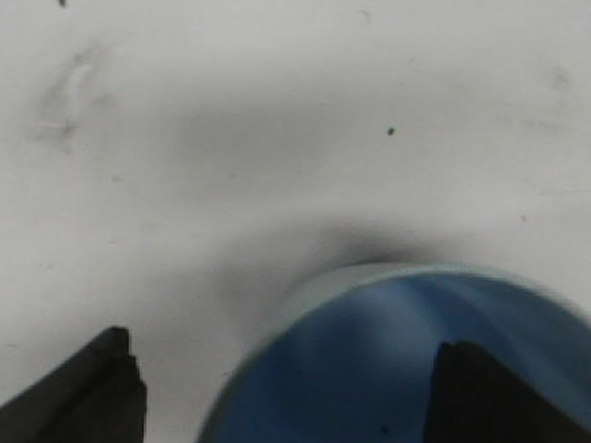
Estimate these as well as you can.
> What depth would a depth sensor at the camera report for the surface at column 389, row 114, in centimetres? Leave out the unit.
18.3
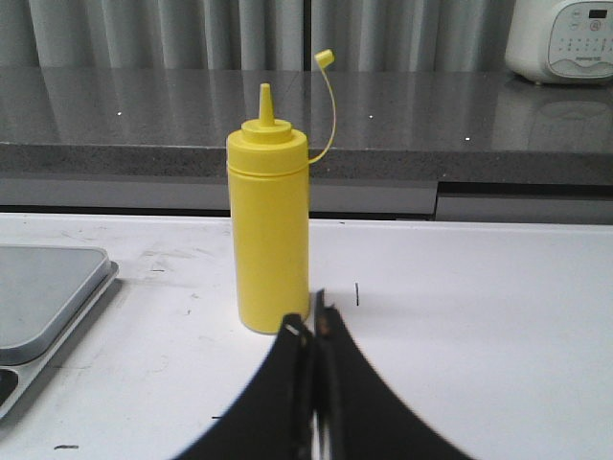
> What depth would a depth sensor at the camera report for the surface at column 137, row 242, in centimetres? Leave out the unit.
55.1
